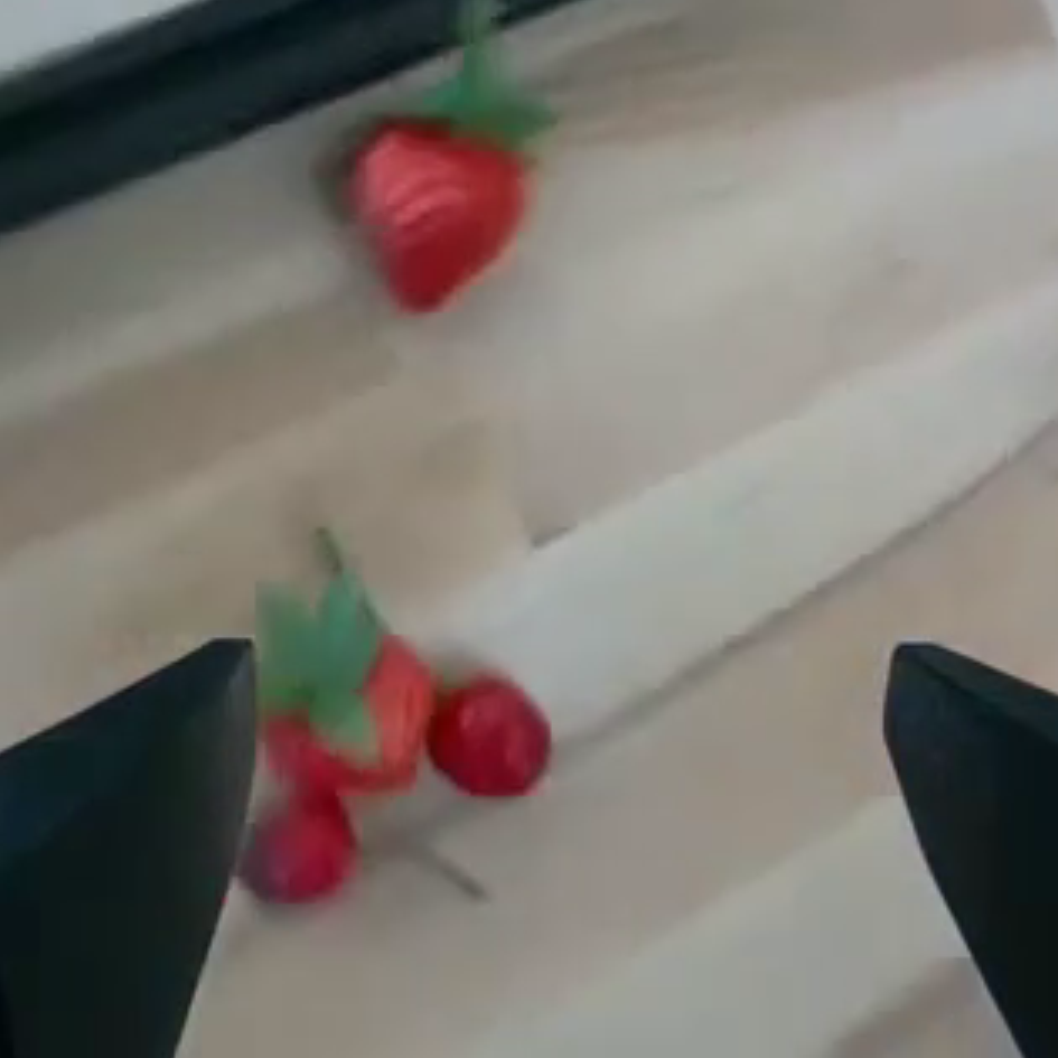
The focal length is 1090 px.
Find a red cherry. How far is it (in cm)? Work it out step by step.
Pixel: (303, 844)
Opposite edges: (300, 797), (300, 901)
Span in the image = 901 - 797 = 104 px
True span ≈ 2.0 cm
Distance from the camera = focal length × true span / span in the image = 1090 × 2.0 / 104 = 21.0 cm
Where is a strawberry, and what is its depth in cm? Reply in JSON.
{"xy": [438, 162], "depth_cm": 21.1}
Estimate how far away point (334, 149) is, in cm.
24.5
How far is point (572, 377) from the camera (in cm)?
25.8
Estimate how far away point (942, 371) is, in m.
0.284
